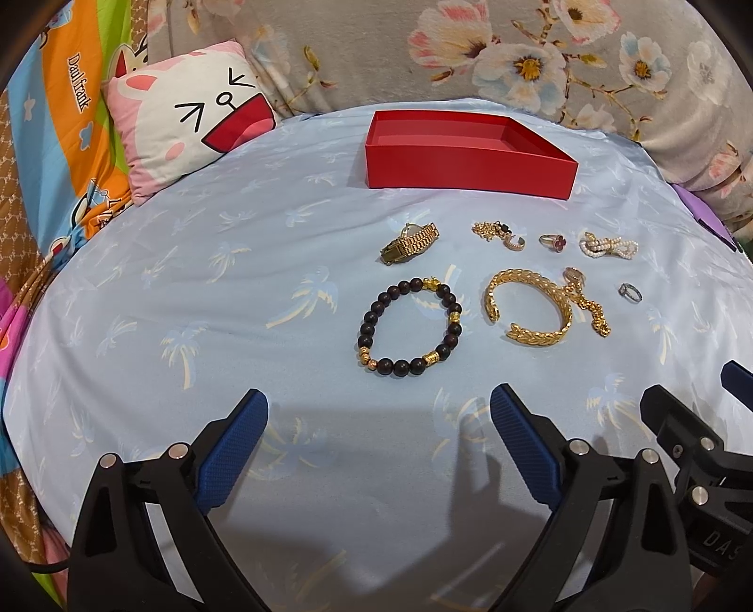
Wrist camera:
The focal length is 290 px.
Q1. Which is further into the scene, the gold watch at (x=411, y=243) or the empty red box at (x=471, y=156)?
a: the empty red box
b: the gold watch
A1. a

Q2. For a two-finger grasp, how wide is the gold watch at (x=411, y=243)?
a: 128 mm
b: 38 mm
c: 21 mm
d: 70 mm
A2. c

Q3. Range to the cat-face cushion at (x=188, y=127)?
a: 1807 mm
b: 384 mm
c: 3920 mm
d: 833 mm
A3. b

